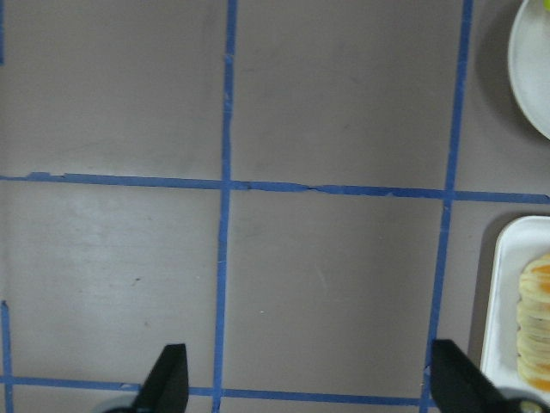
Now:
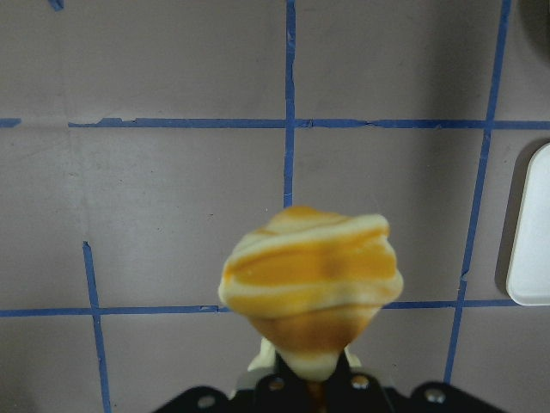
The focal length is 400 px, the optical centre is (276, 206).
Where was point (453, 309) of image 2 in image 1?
[416, 408]
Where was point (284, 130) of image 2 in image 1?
[219, 192]
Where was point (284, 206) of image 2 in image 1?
[218, 275]
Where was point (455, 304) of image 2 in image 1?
[419, 402]
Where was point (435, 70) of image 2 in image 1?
[384, 135]
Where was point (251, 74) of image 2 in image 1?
[185, 132]
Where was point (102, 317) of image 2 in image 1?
[14, 386]
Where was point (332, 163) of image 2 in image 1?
[272, 229]
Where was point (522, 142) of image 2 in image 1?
[489, 215]
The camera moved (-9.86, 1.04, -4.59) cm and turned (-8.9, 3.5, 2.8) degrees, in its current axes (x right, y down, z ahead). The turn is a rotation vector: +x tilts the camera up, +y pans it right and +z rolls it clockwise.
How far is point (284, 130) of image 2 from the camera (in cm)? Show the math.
Same point in image 1: (219, 192)
Lens distortion: small
With the camera's turn undone = (219, 192) rotated by (8.9, -3.5, -2.8) degrees = (190, 132)
Shift in x = 190 − 284 = -94 px
Pixels from centre = 190 − 276 = -86 px
Depth = (focal length × move right − pixels from centre × move ahead) / shift = (400 × (-9.86) − (-86) × (-4.59)) / (-94) = (-3944 − 394.74) / (-94) = -4338.74 / (-94) = 46.2 cm
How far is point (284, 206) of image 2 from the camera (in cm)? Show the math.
Same point in image 1: (218, 275)
Lens distortion: small
With the camera's turn undone = (218, 275) rotated by (8.9, -3.5, -2.8) degrees = (196, 216)
Shift in x = 196 − 284 = -88 px
Pixels from centre = 196 − 276 = -80 px
Depth = (focal length × move right − pixels from centre × move ahead) / shift = (400 × (-9.86) − (-80) × (-4.59)) / (-88) = (-3944 − 367.2) / (-88) = -4311.2 / (-88) = 49.0 cm
